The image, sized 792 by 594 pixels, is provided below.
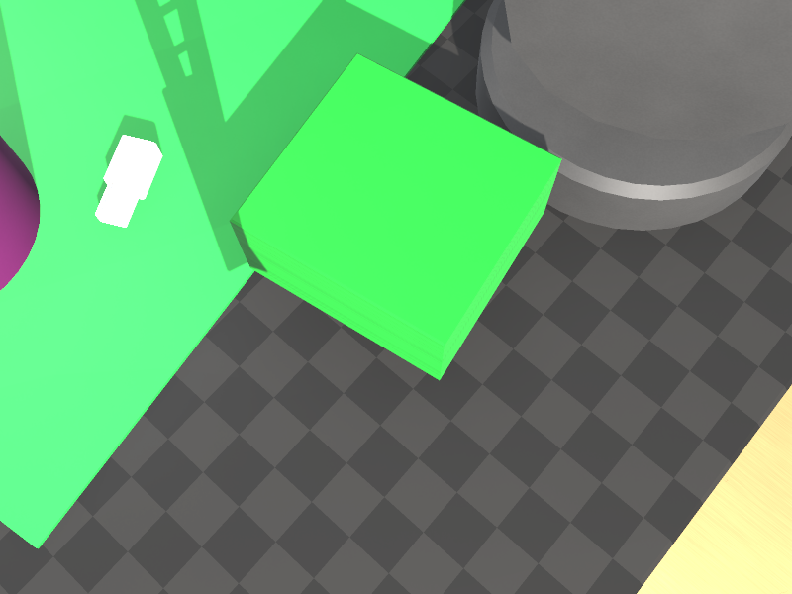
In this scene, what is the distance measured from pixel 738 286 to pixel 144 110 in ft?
0.861

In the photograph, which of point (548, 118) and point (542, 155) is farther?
point (548, 118)

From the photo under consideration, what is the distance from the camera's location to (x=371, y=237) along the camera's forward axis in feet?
0.992

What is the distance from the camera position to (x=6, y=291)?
346mm

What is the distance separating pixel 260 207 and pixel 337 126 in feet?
0.140

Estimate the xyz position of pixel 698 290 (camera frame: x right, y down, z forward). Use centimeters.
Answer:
(12.2, -0.3, 34.5)

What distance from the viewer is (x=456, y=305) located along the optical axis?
0.293m

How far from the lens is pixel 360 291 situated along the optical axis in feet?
0.968

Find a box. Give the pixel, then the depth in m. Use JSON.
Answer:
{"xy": [396, 212], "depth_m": 0.306}

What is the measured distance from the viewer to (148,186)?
35.9 centimetres

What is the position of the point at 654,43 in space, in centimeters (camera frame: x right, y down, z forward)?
(7.9, -7.8, 26.1)

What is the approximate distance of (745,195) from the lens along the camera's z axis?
360mm

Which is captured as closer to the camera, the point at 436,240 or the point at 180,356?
the point at 436,240

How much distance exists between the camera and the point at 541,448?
1.060ft

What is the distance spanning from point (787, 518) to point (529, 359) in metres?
0.770

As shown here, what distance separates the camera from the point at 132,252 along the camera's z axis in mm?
351

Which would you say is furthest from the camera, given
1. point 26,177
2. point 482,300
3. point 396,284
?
point 26,177

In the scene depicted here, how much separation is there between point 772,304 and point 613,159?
8.9 centimetres
